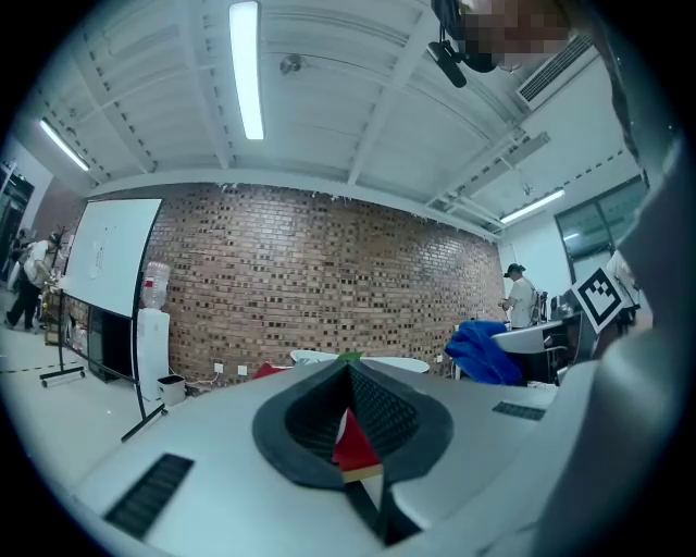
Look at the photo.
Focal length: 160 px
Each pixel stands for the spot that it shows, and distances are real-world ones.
How far is the point at <280, 330> from the point at <322, 341>?
53 cm
How far back from the lens is the point at <322, 341>?
195 cm
In this photo, does the point at <280, 330> lie less than 100 cm from the point the shot was taken from?
no
Estimate the distance that separates the point at <418, 189> and the point at <422, 229>.
85 cm
Distance of the point at <251, 254> from the lens?
194 cm
I need to know which of the point at <422, 229> and the point at <364, 230> is farther from the camera.
the point at <422, 229>
Estimate how far the point at <238, 155> lies from the point at <251, 254> in the physical scene.
185 cm
The point at <418, 189> is less than 570 cm from camera, true?
yes
